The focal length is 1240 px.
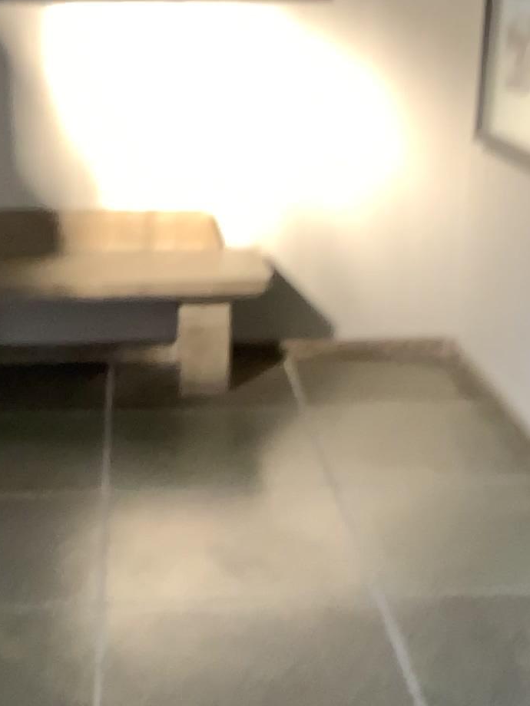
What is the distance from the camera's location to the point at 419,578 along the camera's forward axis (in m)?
3.19

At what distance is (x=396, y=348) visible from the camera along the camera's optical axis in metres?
5.02

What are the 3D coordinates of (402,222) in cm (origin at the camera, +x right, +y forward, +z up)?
(53, 485, 50)

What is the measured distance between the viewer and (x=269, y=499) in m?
3.65

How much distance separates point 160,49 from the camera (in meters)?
4.58

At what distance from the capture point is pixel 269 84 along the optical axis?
183 inches

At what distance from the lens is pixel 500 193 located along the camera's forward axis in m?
4.30

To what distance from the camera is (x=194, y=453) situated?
157 inches

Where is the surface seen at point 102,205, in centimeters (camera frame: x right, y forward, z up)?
(-62, 472, 56)

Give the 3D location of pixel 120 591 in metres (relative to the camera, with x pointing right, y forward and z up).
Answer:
(-0.37, 3.11, -0.60)

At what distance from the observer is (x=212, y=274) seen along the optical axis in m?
4.44

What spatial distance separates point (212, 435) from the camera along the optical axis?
13.5ft
